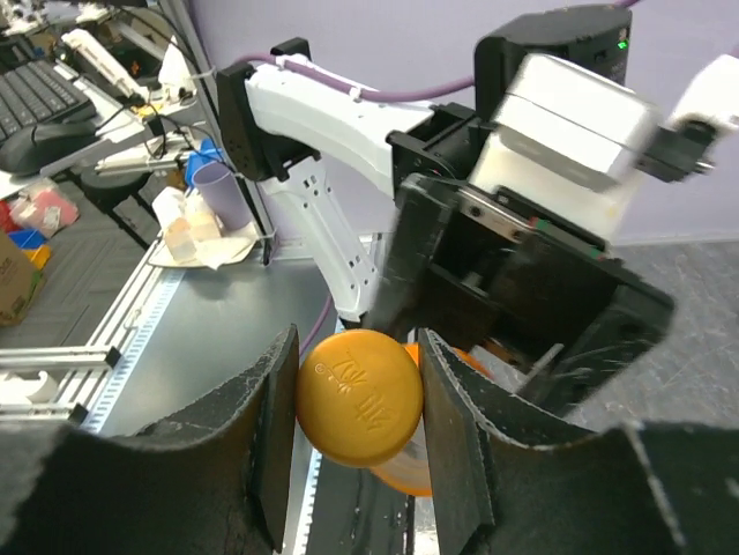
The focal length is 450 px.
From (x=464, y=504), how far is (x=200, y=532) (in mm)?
47

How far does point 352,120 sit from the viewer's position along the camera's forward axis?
0.334 meters

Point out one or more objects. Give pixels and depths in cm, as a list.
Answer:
- black computer keyboard (46, 98): 59.9 cm
- lilac plastic cup (217, 192): 88.0 cm

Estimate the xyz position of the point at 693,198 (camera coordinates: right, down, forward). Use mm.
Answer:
(559, -137, 765)

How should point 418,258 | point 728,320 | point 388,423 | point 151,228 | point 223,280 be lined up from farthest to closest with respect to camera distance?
point 151,228
point 223,280
point 728,320
point 418,258
point 388,423

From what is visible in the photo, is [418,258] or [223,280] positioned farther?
[223,280]

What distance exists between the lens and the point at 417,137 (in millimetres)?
310

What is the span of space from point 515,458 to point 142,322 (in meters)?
0.883

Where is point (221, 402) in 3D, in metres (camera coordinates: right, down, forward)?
(-0.029, 0.024, 0.089)

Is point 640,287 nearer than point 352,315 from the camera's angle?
Yes

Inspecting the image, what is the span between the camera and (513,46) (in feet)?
0.670

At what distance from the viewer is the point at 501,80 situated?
0.224 meters

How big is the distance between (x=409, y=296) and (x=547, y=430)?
0.132 metres

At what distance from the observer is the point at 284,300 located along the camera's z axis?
802 millimetres

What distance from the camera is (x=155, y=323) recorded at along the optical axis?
0.816m

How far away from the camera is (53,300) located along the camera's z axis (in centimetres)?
221.5

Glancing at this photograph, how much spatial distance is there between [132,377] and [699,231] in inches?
38.64

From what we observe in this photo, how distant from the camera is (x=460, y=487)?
0.289 ft
